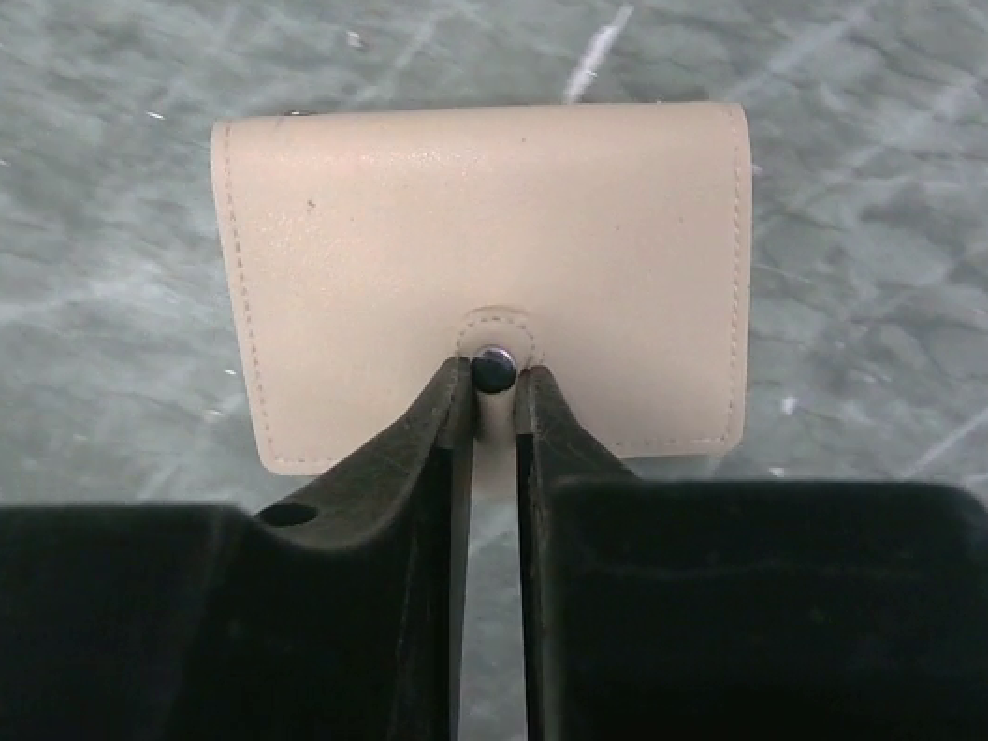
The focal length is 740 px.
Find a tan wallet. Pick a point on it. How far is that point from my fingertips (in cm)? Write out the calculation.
Where the fingertips would meet: at (513, 373), depth ~ 14.9 cm
Tan wallet: at (575, 238), depth ~ 14.5 cm
Ahead = object depth - fingertip depth = 14.5 - 14.9 = -0.4 cm
Right of the fingertips ~ 1.2 cm
Down from the fingertips ~ -2.7 cm
Total distance = sqrt(ahead**2 + right**2 + down**2) = sqrt((-0.4)**2 + 1.2**2 + (-2.7)**2) = 3.0 cm
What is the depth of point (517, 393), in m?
0.148
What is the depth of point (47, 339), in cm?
15.9
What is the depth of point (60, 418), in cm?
16.3
